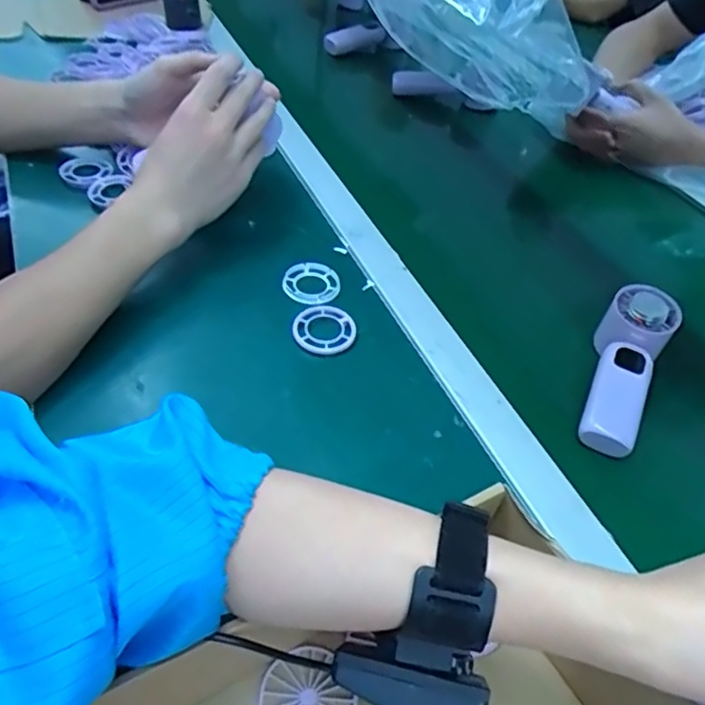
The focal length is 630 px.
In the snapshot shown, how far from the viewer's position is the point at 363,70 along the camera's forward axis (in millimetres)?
1123

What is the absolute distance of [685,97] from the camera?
885mm

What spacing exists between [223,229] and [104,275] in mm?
193

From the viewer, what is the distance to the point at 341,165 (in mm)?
1262

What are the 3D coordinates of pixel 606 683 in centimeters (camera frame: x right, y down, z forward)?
(14.1, 18.3, 35.2)

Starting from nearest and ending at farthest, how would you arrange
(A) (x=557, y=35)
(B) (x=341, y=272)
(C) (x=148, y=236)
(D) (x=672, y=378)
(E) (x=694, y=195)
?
(A) (x=557, y=35) < (C) (x=148, y=236) < (B) (x=341, y=272) < (E) (x=694, y=195) < (D) (x=672, y=378)

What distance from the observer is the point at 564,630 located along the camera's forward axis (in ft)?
0.854

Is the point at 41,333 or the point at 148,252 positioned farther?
the point at 148,252

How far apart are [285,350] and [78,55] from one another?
2.103 feet

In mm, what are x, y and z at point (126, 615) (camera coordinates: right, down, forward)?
(-81, 94, 228)

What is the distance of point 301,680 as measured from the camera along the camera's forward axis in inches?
13.38

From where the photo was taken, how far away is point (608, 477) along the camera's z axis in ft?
4.094

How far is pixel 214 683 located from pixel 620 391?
1.154 ft

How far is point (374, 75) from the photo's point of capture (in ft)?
3.747

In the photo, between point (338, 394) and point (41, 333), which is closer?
point (41, 333)

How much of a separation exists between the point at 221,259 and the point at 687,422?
37.89 inches

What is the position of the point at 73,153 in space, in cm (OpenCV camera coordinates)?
(-29.6, -21.2, 65.9)

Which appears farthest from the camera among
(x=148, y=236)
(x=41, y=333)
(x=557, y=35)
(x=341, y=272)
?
(x=341, y=272)

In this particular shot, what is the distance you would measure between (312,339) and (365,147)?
2.643 feet

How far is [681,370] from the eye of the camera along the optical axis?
116.8 cm

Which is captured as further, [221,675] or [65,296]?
[65,296]

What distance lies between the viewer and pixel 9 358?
0.426 metres

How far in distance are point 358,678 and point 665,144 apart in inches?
29.03
